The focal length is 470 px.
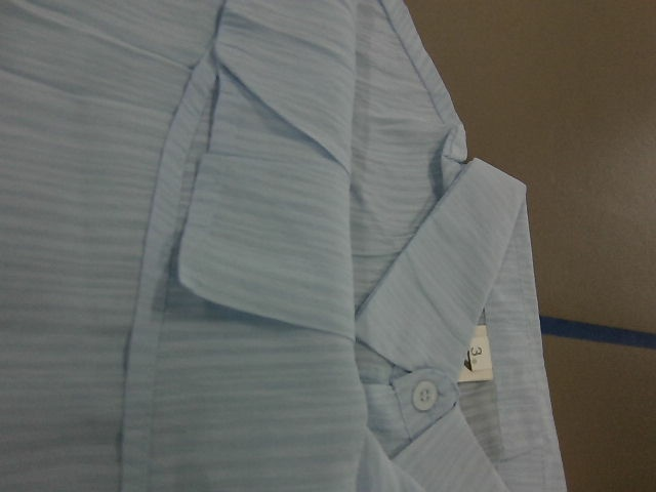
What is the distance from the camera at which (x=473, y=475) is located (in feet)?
0.670

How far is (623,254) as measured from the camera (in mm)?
305

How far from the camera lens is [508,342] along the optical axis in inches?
9.16

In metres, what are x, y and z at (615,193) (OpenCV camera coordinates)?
(0.191, -0.034, 0.316)

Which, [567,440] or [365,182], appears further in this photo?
[567,440]

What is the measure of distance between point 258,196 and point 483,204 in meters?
0.123

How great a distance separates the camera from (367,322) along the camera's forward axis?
0.194 meters

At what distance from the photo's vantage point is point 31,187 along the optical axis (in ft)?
0.482

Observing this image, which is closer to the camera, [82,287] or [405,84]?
[82,287]

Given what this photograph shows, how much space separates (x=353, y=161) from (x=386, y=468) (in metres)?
0.129

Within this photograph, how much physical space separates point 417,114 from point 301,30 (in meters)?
0.070

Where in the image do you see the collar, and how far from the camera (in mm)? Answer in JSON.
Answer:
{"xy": [452, 267], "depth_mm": 224}

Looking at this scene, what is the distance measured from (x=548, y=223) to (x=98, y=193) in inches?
9.27

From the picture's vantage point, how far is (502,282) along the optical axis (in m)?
0.240

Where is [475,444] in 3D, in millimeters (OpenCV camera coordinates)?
(64, 88, 208)

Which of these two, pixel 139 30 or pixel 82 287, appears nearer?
pixel 82 287

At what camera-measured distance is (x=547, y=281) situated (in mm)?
263

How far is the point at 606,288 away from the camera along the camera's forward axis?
287mm
